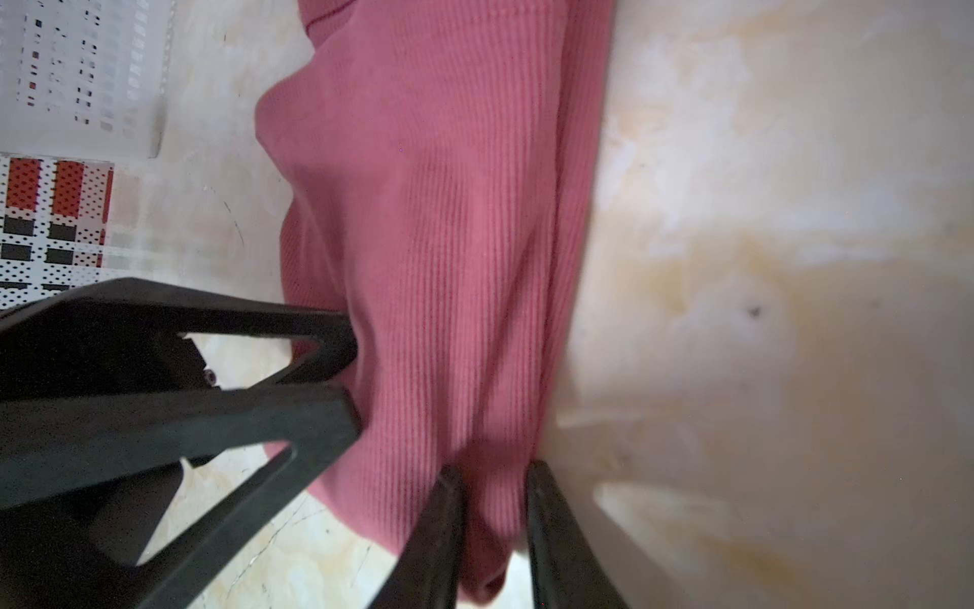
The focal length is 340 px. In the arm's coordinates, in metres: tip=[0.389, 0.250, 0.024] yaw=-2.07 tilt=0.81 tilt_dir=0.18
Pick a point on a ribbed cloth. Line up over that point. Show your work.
Ribbed cloth: pixel (427, 136)
Spot straight below the gripper: (489, 492)
Offset right in the image ≈ -0.005 m
Offset up in the image ≈ 0.089 m
Image right, in the arm's axes = (cos(yaw), sin(yaw)) = (cos(-2.07), sin(-2.07)) = (-0.479, -0.878)
Image up, in the arm's axes = (-sin(yaw), cos(yaw)) = (0.878, -0.479)
Move = offset right × image right + offset up × image up = -0.005 × (-0.479, -0.878) + 0.089 × (0.878, -0.479) = (0.081, -0.038) m
Goal = tip + move = (0.389, 0.250) + (0.081, -0.038) = (0.470, 0.212) m
Distance to move = √(0.081² + (-0.038)²) = 0.089 m
Lined up already (within 0.02 m)? 0.089 ≥ 0.02, so no
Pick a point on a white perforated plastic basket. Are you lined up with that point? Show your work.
White perforated plastic basket: pixel (99, 110)
Spot straight below the gripper: (489, 492)
Offset right in the image ≈ -0.358 m
Offset up in the image ≈ 0.217 m
Image right, in the arm's axes = (cos(yaw), sin(yaw)) = (cos(-2.07), sin(-2.07)) = (-0.479, -0.878)
Image up, in the arm's axes = (-sin(yaw), cos(yaw)) = (0.878, -0.479)
Move = offset right × image right + offset up × image up = -0.358 × (-0.479, -0.878) + 0.217 × (0.878, -0.479) = (0.362, 0.210) m
Goal = tip + move = (0.389, 0.250) + (0.362, 0.210) = (0.751, 0.460) m
Distance to move = √(0.362² + 0.210²) = 0.419 m
Lined up (within 0.02 m)? 0.419 ≥ 0.02, so no
